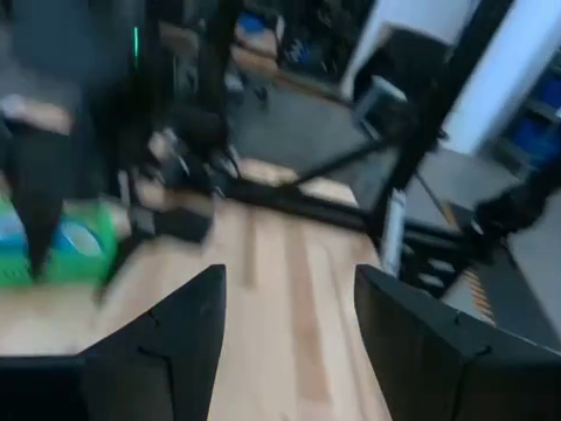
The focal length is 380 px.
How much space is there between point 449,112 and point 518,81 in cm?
461.8

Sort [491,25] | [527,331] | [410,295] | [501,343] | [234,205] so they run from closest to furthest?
1. [501,343]
2. [410,295]
3. [491,25]
4. [234,205]
5. [527,331]

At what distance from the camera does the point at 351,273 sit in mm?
640

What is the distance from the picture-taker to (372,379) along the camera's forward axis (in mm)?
472

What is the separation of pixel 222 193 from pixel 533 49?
4.665 m

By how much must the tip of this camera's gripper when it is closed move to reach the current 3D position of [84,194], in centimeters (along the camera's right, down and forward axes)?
(-12.1, -3.0, 11.0)

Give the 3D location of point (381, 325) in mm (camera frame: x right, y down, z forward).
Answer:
(23, 27, 89)

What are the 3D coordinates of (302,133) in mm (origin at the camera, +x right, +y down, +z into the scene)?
(191, -695, 3466)

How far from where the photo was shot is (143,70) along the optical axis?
233 mm

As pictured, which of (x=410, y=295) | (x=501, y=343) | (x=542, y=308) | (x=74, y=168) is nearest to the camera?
(x=501, y=343)

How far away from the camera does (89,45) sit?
0.189 metres

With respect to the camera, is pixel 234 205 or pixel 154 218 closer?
pixel 154 218

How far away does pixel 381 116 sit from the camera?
2617 mm

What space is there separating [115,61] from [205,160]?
47.9cm

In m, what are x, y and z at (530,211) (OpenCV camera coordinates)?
(0.453, 0.001, 0.711)

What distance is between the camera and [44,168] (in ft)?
0.717

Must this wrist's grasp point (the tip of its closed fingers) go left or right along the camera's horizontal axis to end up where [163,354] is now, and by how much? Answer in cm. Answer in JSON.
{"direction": "left", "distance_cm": 2.2}

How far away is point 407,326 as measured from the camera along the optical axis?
0.254ft

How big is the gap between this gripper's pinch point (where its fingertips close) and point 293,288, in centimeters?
46.4

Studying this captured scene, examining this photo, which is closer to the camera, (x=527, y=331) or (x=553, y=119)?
(x=527, y=331)

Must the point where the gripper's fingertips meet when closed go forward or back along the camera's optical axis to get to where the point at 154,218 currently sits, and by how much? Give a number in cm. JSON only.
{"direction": "forward", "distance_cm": 16.2}

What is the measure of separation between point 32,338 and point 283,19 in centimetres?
246.5

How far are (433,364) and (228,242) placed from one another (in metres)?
0.546

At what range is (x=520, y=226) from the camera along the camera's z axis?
739mm

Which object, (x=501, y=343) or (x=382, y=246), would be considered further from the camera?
(x=382, y=246)

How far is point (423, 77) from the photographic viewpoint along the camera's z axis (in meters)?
2.705

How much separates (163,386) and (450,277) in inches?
33.72
